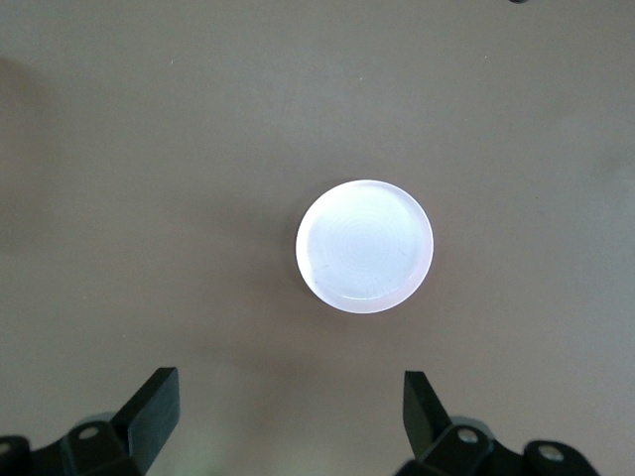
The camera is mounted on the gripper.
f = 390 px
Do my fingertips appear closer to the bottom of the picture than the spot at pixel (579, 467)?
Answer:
No.
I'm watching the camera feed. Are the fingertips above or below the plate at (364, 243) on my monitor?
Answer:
In the image, the fingertips are below the plate at (364, 243).
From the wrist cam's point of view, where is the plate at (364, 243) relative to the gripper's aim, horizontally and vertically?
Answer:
I'd say 7.6 cm right and 1.1 cm up.
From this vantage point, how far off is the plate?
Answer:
I'd say 53.3 cm.
